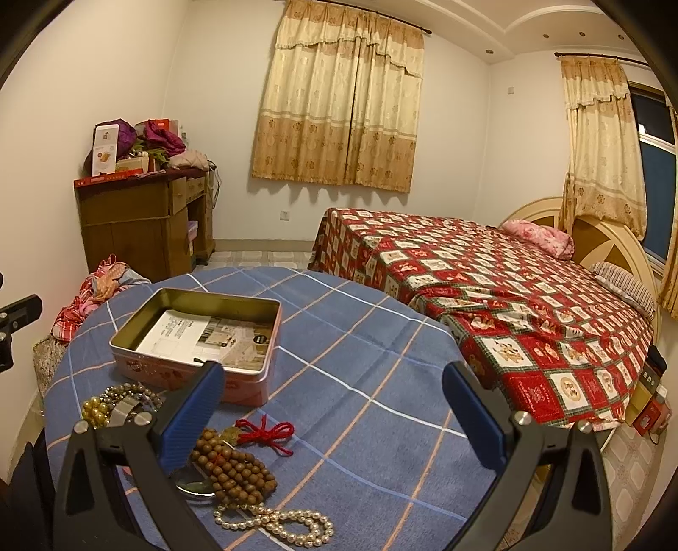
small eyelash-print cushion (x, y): no small eyelash-print cushion visible
the open pink metal tin z distance from camera: 22.7 cm
depth at the round table near 360,339: 37.7 cm
